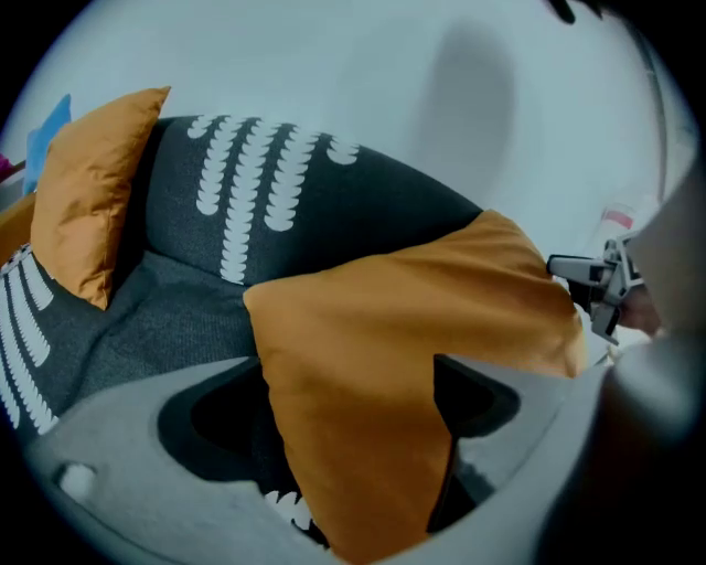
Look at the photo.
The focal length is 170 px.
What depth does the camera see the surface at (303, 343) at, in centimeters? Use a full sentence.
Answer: The distance from the camera to the surface at (303, 343) is 14.0cm.
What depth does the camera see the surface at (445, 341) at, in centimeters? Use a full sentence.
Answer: The distance from the camera to the surface at (445, 341) is 13.3cm.
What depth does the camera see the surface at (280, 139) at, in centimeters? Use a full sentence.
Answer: The distance from the camera to the surface at (280, 139) is 19.6cm.
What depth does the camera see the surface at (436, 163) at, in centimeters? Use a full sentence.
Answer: The distance from the camera to the surface at (436, 163) is 26.7cm.
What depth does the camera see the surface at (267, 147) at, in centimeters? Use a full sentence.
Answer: The distance from the camera to the surface at (267, 147) is 19.5cm.
